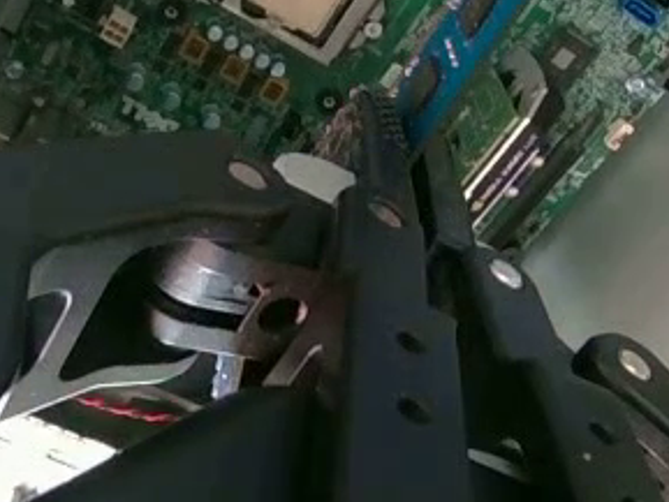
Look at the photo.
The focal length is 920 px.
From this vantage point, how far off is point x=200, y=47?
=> Roughly 0.366 m
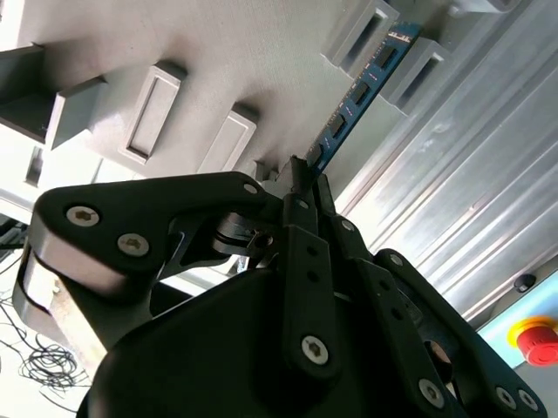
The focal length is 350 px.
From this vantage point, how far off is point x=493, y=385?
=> Roughly 0.084 m
